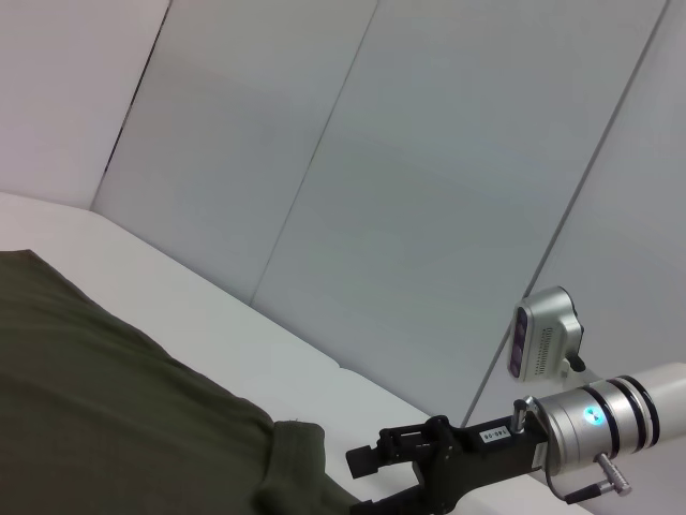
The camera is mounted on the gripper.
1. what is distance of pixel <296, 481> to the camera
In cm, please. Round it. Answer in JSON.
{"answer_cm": 53}
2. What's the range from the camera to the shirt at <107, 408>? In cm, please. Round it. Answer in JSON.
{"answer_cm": 52}
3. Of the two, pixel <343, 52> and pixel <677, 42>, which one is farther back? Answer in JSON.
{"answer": "pixel <343, 52>"}
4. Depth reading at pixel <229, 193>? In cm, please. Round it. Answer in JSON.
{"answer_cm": 105}
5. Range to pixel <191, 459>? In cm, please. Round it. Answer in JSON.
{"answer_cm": 50}
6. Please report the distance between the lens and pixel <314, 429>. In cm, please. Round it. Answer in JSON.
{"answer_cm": 60}
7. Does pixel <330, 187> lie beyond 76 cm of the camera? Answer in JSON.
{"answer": true}
